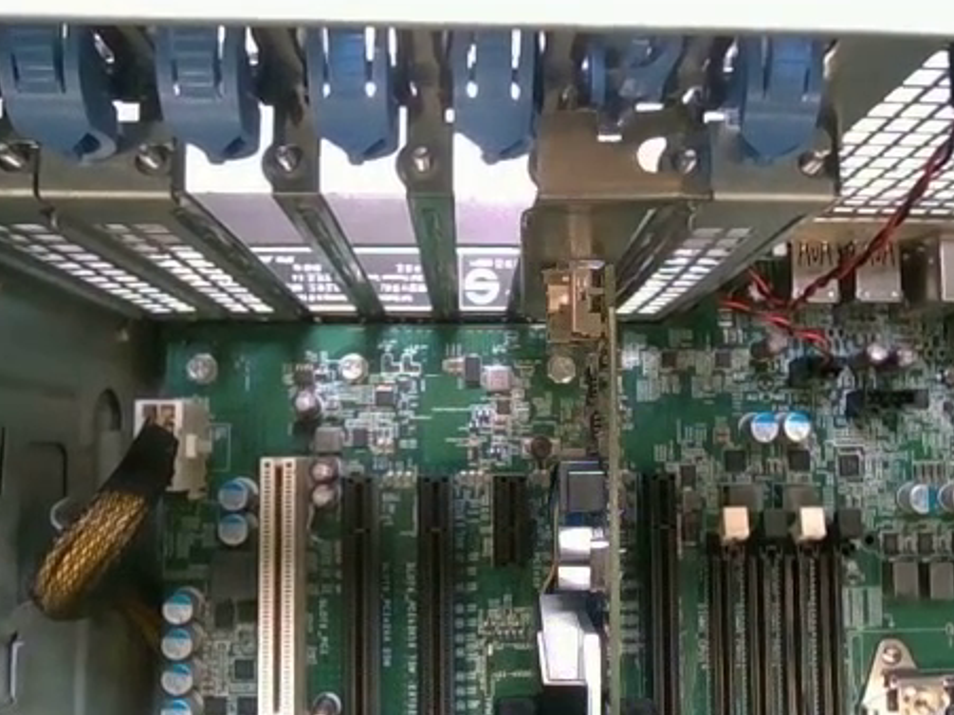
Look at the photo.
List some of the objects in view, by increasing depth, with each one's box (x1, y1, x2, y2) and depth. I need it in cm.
1. blue plastic clip: [154, 25, 262, 163], 11.0 cm
2. blue plastic clip: [448, 30, 542, 163], 11.2 cm
3. blue plastic clip: [307, 28, 400, 165], 11.2 cm
4. blue plastic clip: [723, 36, 825, 163], 11.4 cm
5. blue plastic clip: [584, 36, 685, 116], 11.9 cm
6. black memory slot: [493, 474, 533, 567], 23.1 cm

